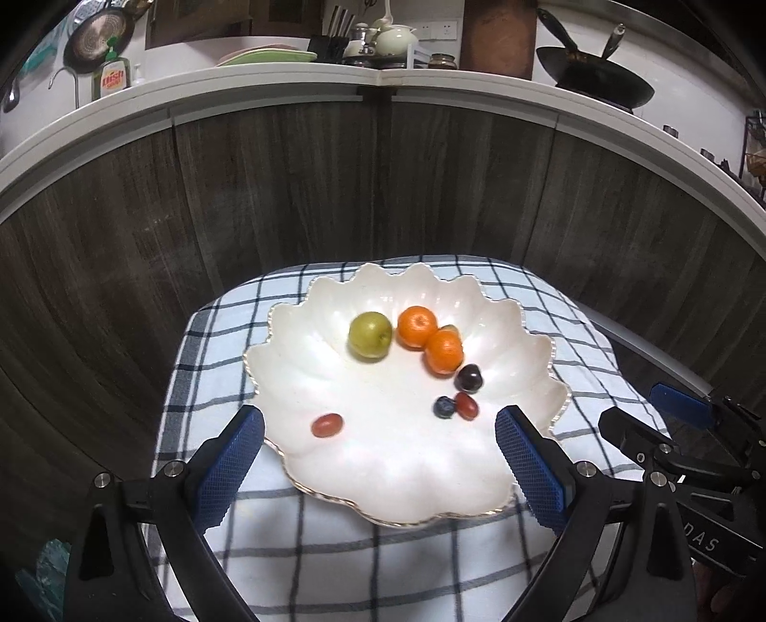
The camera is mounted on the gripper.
The white scalloped dish seen at (307, 364) is the target. Which way does the dark grape have to move in the image to reach it, right or left?
left
Does the green fruit seen at (369, 335) have a width above 6 cm? Return a boolean.
false
Which direction, right or left, would a robot push the white scalloped dish seen at (307, 364) to get it to the red cherry tomato seen at (466, 405)?
right
